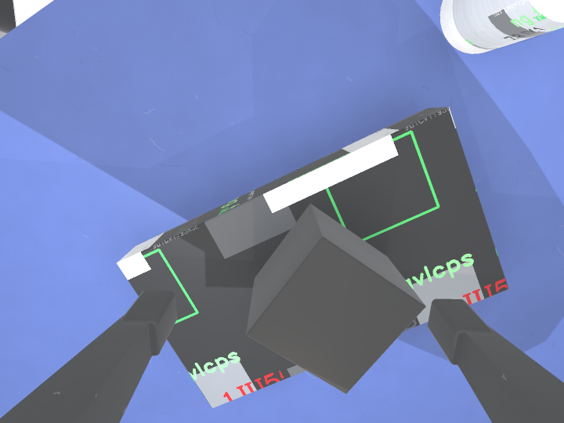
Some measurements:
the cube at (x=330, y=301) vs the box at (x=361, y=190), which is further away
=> the box
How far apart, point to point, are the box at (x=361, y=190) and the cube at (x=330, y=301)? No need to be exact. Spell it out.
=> seven centimetres
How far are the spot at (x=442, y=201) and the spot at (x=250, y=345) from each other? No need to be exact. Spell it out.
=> fifteen centimetres
